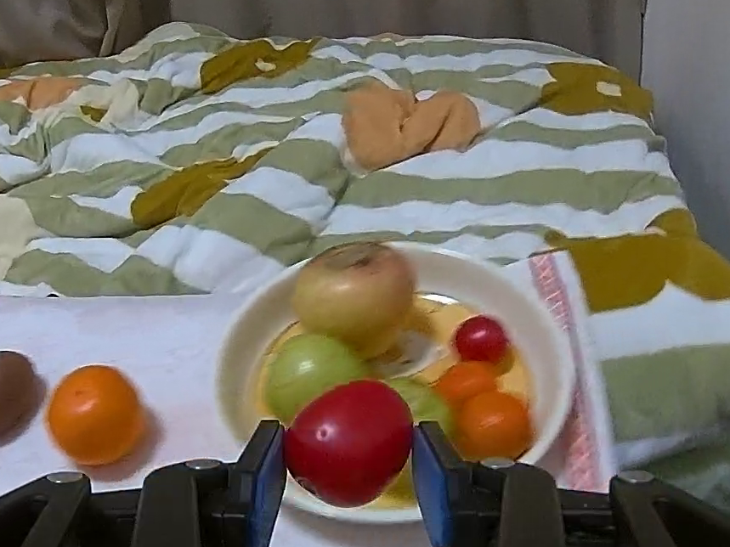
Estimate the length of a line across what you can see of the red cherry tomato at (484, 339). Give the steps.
Real size: about 3.2 cm
Endpoints: (454, 334), (509, 343)
Size in pixels = sqrt((509 - 454)^2 + (343 - 334)^2) = 56 px
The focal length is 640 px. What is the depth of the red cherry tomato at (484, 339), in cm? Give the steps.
Distance from the camera = focal length * real size / size in pixels = 640 * 3.2 / 56 = 36.6 cm
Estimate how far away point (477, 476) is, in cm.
10.9
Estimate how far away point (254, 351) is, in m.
0.383
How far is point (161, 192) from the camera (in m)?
0.865
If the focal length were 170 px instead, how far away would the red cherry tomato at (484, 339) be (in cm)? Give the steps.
Distance from the camera = focal length * real size / size in pixels = 170 * 3.2 / 56 = 9.7 cm
